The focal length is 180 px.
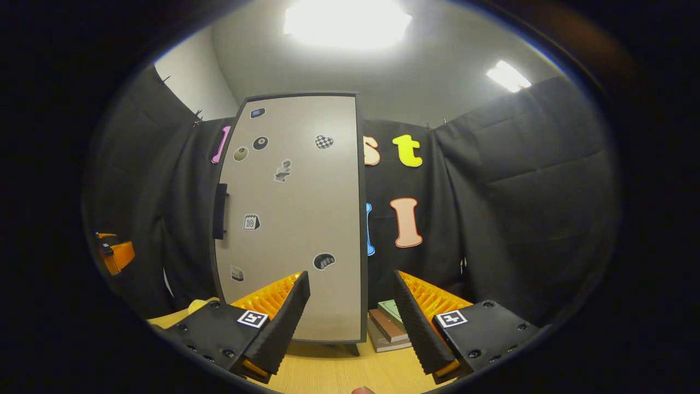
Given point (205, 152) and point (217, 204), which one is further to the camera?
point (205, 152)

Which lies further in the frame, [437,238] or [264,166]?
[437,238]

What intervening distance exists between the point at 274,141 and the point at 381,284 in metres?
1.016

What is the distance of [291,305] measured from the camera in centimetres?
9.1

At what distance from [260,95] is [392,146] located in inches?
35.70

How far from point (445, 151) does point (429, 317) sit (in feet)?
3.579

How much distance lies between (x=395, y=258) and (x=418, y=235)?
0.205 metres

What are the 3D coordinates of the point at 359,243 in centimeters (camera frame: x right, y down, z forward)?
(1.9, 10.5, 36.7)

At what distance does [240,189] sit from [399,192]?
88.7cm

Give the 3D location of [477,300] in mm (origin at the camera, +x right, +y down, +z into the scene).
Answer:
(610, 542, 534)

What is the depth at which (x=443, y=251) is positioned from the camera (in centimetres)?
81.1

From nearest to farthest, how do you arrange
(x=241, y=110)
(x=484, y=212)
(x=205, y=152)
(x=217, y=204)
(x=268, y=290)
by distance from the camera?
1. (x=268, y=290)
2. (x=217, y=204)
3. (x=241, y=110)
4. (x=484, y=212)
5. (x=205, y=152)

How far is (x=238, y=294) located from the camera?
1.016 ft

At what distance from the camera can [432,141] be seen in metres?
1.042

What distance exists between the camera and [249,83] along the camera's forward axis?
145.5 cm

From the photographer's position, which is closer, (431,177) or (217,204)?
(217,204)

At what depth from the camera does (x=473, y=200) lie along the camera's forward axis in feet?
2.356

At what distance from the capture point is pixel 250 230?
0.351 meters

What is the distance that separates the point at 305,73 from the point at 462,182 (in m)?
2.195

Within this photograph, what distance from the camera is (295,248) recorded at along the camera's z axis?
0.356 metres

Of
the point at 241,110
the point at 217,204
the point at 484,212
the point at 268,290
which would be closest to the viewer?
the point at 268,290

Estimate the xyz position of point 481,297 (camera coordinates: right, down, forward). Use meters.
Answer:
(0.621, 0.523, 0.523)

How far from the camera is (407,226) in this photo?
95.0cm
